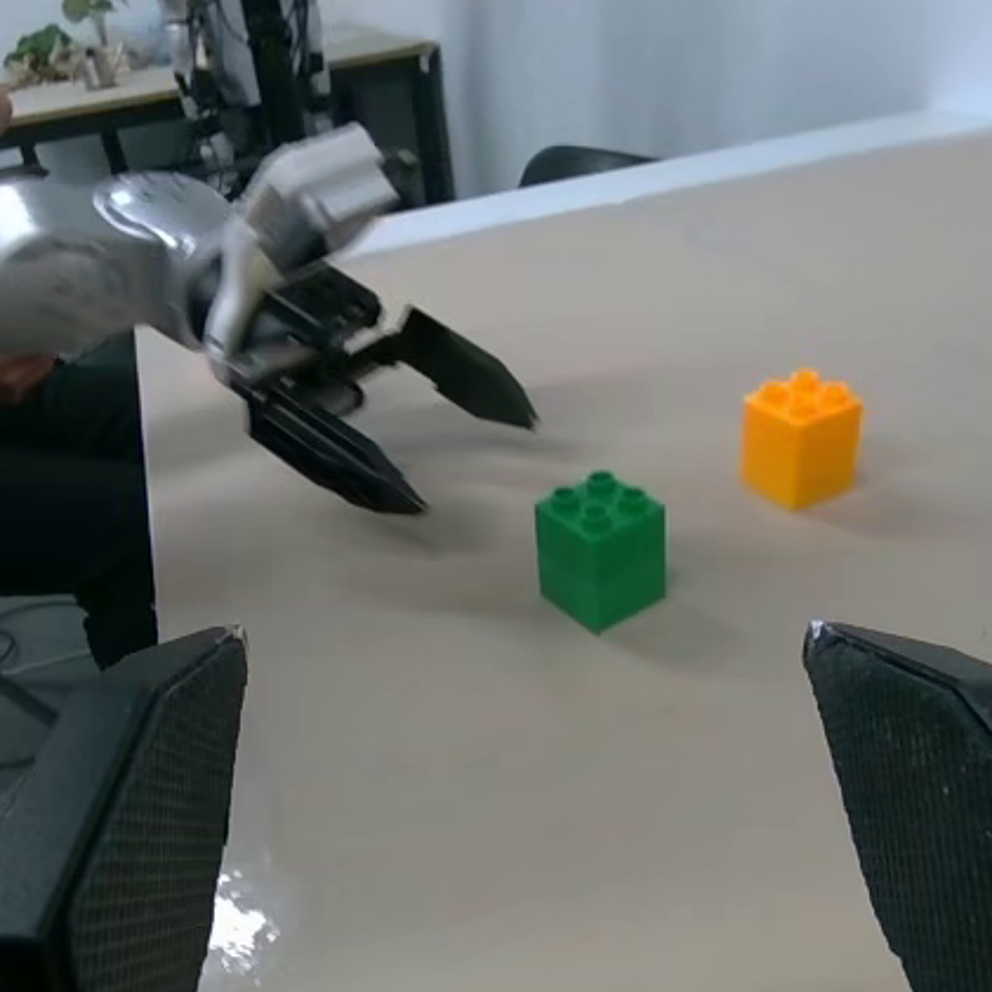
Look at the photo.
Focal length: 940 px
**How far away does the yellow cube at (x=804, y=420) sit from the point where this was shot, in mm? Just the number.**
324

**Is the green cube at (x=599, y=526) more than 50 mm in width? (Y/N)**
N

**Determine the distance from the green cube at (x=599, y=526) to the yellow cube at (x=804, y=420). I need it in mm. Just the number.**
99

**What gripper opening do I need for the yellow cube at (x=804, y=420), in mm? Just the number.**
40

